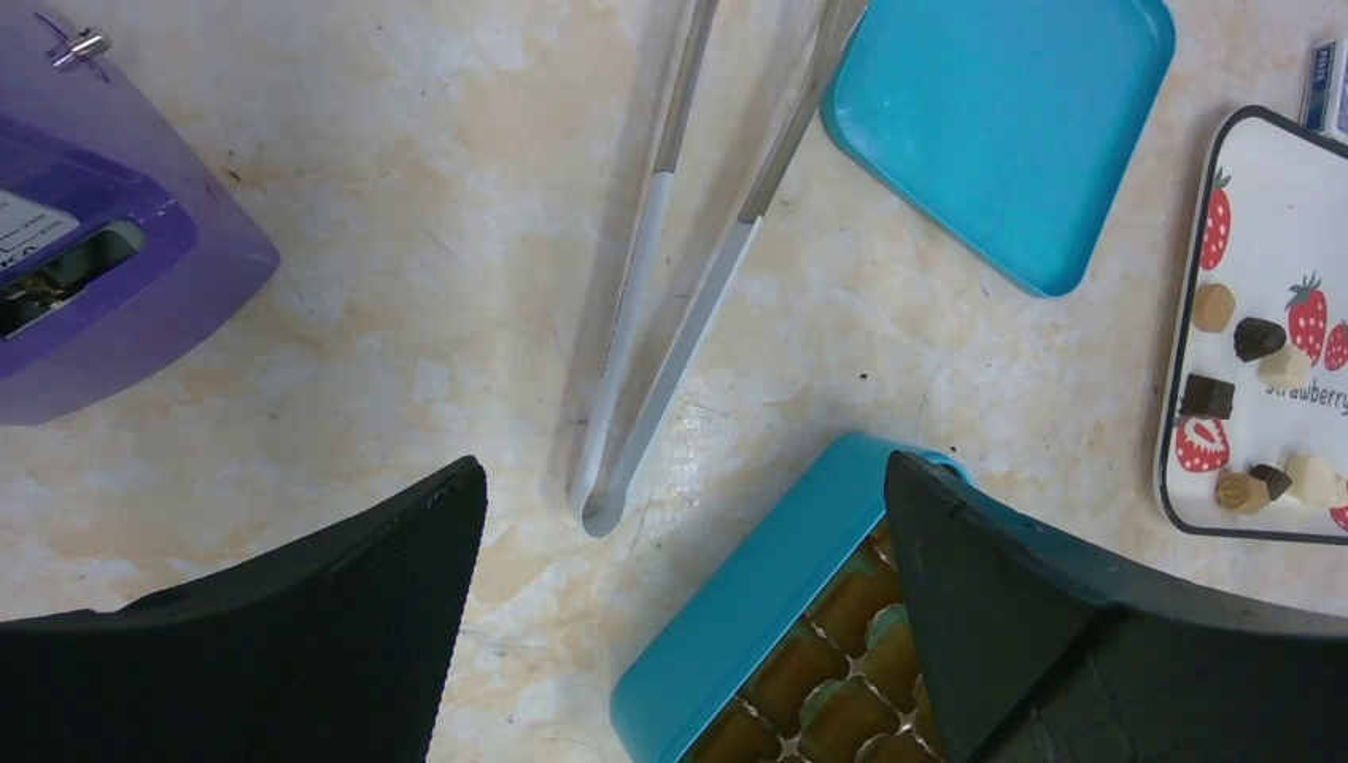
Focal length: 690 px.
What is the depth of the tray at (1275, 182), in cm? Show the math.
True size ≈ 28.2 cm
Edge pixels: (1251, 107), (1251, 536)
Size in the image = 536 − 107 = 429 px
Distance = focal length × true size / size in the image = 690 × 28.2 / 429 = 45.4 cm
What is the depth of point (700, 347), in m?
0.30
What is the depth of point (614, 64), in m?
0.28
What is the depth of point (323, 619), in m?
0.08
